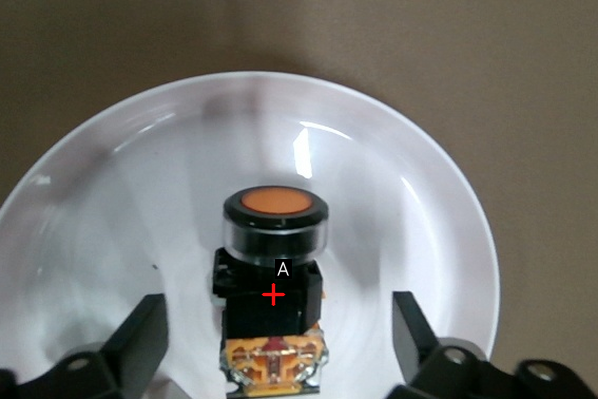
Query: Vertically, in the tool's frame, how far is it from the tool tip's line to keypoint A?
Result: 19 mm up
